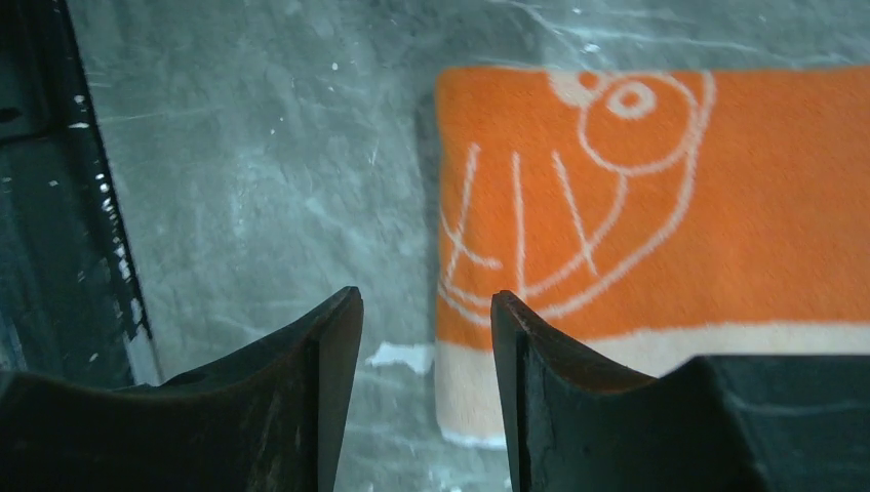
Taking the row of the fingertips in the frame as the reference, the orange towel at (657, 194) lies above it.
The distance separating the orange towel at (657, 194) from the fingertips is 5 inches.
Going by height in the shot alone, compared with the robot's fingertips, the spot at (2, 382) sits lower.
